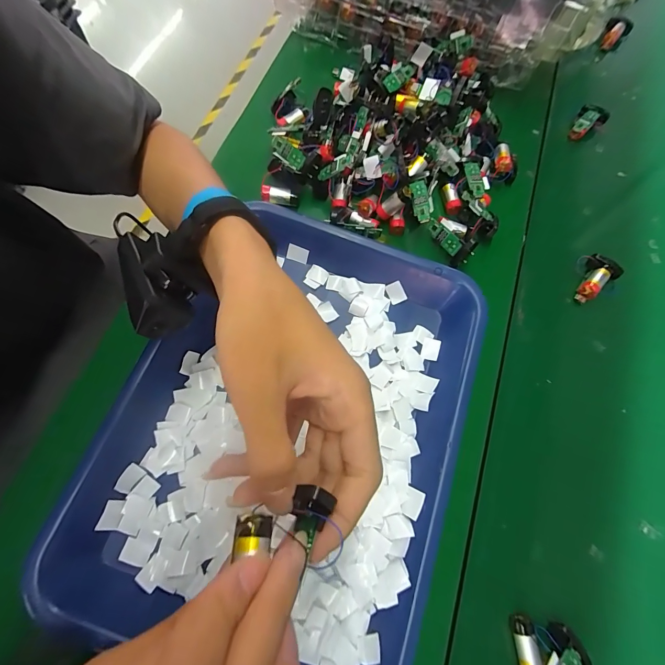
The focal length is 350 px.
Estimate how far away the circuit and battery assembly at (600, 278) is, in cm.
35.9
